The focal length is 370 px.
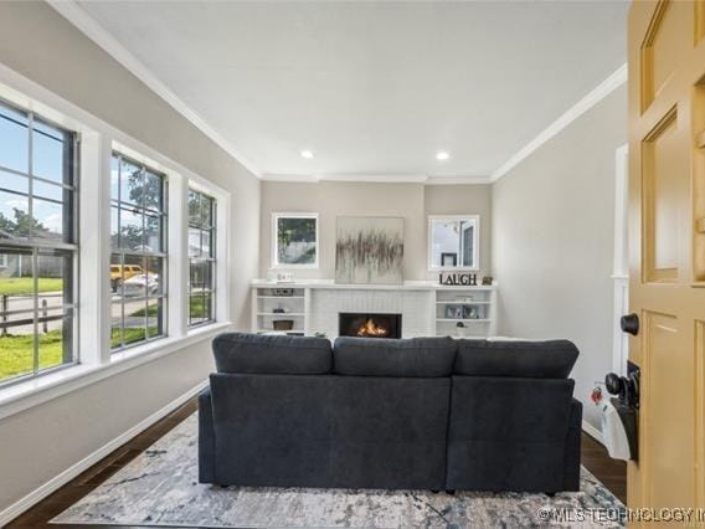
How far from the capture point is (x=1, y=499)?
6.51 feet

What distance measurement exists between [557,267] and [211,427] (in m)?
3.43

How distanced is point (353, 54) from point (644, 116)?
220 centimetres

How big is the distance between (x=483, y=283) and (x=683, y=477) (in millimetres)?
5273

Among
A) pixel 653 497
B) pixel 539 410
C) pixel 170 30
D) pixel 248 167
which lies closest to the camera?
pixel 653 497

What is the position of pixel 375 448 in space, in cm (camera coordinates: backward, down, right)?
(-213, 108, 14)

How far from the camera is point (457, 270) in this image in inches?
237

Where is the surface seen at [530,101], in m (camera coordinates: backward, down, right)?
(-3.27, -1.49, 1.63)

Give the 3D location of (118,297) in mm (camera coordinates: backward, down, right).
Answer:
(-3041, 268, -1889)

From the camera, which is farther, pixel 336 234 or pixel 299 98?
pixel 336 234

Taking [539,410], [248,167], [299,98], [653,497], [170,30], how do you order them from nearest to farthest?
[653,497] < [539,410] < [170,30] < [299,98] < [248,167]

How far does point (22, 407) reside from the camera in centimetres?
206

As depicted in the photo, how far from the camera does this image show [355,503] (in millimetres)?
2082

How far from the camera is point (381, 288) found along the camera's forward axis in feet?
18.8

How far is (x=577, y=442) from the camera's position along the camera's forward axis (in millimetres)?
2097

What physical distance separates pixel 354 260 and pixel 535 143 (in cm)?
303

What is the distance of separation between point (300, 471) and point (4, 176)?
2380mm

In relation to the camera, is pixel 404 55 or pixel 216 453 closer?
pixel 216 453

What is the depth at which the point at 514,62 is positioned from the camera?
268cm

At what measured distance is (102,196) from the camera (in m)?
2.65

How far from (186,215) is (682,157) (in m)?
3.87

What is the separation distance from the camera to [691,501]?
68 cm

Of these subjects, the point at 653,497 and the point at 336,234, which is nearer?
the point at 653,497
